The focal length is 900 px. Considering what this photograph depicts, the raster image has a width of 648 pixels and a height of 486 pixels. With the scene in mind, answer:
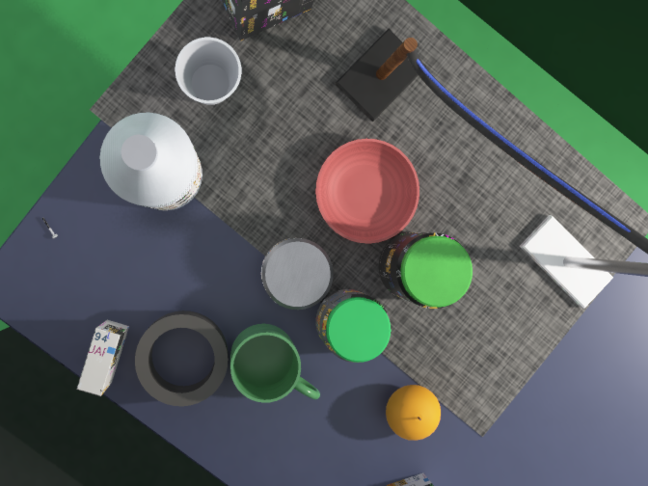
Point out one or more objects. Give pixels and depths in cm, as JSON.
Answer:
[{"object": "bottle", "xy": [150, 162], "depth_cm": 77.2}, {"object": "mug", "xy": [267, 364], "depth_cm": 109.4}, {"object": "jar", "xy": [353, 325], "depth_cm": 99.9}, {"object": "cup", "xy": [208, 70], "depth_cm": 108.0}]

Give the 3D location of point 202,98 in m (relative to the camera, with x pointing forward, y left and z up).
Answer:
(1.080, 0.145, 0.173)

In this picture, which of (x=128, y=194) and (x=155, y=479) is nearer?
(x=128, y=194)

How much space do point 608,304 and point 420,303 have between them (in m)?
0.30

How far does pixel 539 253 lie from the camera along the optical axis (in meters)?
1.11

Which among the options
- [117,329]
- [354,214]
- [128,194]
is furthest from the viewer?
[354,214]

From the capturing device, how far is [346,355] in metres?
1.00

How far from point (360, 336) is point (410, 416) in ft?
0.42

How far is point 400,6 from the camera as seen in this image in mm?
1106

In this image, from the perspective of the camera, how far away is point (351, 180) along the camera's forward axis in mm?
1099

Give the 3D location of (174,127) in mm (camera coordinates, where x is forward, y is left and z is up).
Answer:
(841, 140, 108)

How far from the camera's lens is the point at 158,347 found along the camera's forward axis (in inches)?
42.70

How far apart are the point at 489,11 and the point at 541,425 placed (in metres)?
0.90

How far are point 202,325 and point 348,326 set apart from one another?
174 mm

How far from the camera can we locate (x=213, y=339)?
1043mm

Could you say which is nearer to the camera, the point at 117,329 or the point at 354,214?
the point at 117,329

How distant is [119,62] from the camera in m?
1.72

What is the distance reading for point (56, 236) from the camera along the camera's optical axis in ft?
3.49
